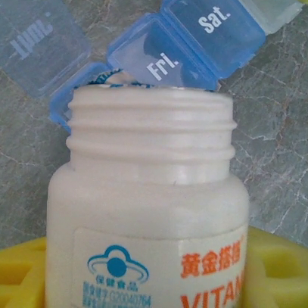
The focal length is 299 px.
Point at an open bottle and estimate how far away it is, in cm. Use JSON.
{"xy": [149, 172], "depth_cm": 5.5}
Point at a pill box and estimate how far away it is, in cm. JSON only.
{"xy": [199, 28], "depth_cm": 11.5}
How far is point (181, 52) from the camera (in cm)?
11.3
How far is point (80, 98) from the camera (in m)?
0.061
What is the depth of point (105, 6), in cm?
13.2
